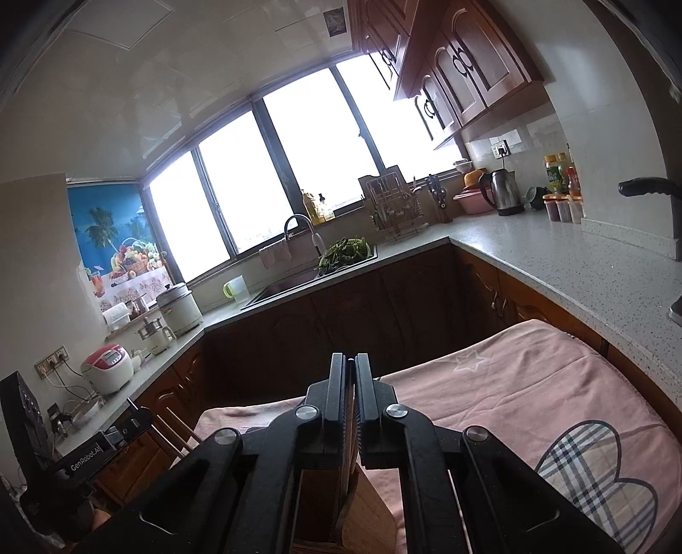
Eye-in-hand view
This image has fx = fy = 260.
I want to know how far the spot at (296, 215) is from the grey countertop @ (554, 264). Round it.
about 144 centimeters
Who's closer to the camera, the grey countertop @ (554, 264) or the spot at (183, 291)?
the grey countertop @ (554, 264)
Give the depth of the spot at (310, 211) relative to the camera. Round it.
about 167 centimeters
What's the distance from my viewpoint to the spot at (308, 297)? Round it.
about 126 centimeters
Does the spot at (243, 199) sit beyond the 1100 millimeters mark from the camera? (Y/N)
Y
